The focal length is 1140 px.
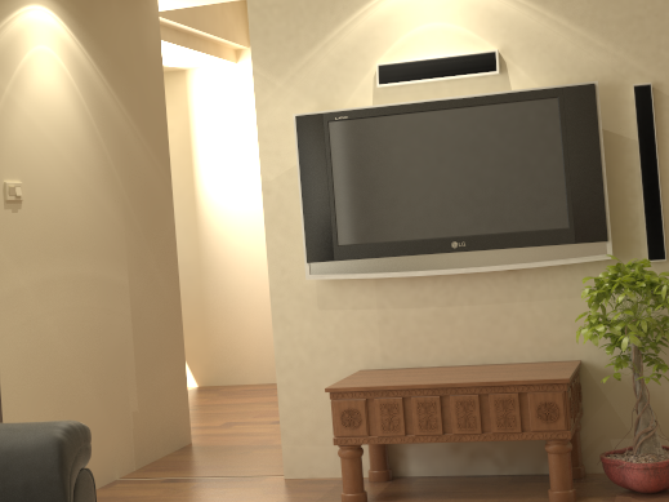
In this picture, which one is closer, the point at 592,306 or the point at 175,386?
the point at 592,306

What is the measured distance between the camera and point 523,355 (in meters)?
5.06

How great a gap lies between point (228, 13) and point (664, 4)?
434 centimetres

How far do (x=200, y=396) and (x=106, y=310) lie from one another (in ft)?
9.36

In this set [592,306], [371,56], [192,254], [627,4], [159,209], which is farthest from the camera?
[192,254]

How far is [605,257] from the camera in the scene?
483 cm

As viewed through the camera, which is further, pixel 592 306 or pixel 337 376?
pixel 337 376

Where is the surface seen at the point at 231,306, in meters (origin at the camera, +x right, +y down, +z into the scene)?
(-0.80, 0.43, 8.97)

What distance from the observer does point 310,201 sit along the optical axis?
521cm

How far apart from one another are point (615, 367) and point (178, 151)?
5194 millimetres

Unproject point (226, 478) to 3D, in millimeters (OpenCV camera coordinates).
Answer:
(-518, 1088, 5555)

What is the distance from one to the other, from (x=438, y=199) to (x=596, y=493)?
1402 mm

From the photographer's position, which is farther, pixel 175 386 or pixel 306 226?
pixel 175 386

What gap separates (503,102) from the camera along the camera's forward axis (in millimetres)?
4924

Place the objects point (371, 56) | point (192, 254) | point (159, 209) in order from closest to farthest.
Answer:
point (371, 56) → point (159, 209) → point (192, 254)

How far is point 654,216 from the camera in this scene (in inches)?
190

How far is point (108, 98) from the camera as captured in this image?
5909mm

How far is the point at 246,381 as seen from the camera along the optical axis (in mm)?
8957

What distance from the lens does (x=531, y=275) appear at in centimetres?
504

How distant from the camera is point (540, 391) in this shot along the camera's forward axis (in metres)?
4.52

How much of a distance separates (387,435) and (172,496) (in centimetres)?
116

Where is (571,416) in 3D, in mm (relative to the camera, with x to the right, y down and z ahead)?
(939, 652, 4530)

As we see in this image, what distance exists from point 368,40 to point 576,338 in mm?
1654
